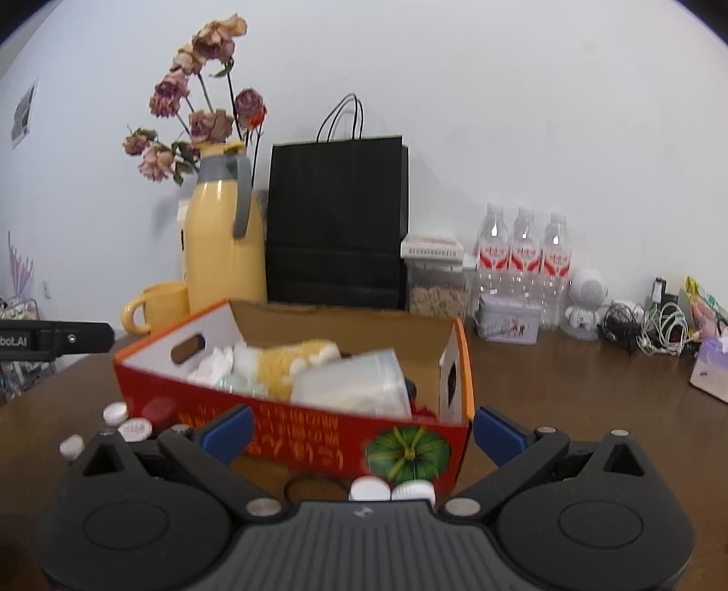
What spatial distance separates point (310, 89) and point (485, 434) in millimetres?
739

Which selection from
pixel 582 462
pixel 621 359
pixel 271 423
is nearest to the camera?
pixel 582 462

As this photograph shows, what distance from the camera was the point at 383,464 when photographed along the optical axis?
22.5 cm

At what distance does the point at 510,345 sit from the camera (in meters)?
0.513

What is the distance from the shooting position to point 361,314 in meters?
0.430

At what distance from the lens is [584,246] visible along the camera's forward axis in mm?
563

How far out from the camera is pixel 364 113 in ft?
1.914

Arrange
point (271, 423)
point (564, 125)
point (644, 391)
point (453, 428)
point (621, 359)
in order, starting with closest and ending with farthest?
point (453, 428)
point (271, 423)
point (644, 391)
point (621, 359)
point (564, 125)

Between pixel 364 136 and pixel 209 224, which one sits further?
pixel 364 136

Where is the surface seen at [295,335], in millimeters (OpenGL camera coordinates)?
(-96, -10, -462)

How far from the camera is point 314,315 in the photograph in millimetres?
446

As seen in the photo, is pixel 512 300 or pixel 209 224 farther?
pixel 512 300

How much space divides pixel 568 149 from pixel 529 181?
0.378 feet

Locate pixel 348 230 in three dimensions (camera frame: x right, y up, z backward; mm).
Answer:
(-27, 167, -561)

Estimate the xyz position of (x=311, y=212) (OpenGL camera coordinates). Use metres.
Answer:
(-0.094, 0.206, -0.571)

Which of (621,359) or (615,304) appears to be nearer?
(621,359)

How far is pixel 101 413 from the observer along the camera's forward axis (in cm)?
28.9

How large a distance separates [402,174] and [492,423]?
484 millimetres

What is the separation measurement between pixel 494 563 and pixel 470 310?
55.4 cm

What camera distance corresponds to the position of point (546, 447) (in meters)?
0.076

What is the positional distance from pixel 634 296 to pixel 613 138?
0.339m

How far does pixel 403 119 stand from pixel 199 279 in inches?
19.00

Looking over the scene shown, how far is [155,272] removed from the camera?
0.832 metres
